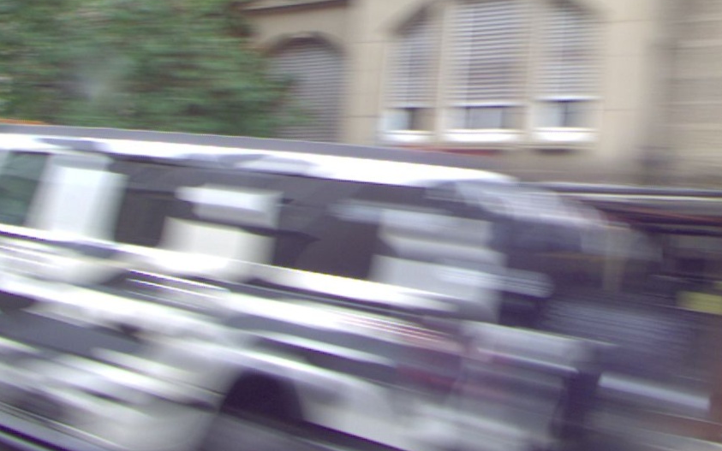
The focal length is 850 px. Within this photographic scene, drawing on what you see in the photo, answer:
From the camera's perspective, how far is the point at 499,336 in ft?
10.3

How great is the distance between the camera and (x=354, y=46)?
11.9 m

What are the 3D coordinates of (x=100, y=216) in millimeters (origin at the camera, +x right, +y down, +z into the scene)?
(-1163, -34, 4139)

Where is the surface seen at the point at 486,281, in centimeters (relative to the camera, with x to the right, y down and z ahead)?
(47, 20, 313)

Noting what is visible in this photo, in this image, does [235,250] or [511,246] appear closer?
[511,246]

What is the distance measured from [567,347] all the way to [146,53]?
7.44 m

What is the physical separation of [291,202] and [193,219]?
3.01 ft

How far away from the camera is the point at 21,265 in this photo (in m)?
4.32

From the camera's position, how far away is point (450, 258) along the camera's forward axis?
9.79ft

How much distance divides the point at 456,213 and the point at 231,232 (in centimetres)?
102

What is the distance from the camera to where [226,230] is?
11.9 ft

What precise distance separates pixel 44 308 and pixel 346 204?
169cm

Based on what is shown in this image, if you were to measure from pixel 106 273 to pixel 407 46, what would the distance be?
834 centimetres

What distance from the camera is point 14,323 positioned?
4.24 metres

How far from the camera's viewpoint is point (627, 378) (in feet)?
9.99

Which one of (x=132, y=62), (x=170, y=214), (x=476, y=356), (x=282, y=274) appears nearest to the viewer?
(x=476, y=356)

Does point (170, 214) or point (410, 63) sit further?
point (410, 63)

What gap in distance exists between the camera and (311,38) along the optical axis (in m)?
14.3

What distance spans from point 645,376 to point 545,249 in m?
0.68

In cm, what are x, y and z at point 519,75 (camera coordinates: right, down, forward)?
(198, -179, 1036)

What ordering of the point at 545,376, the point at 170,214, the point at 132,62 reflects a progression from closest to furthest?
the point at 545,376 < the point at 170,214 < the point at 132,62

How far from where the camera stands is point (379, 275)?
3.04m
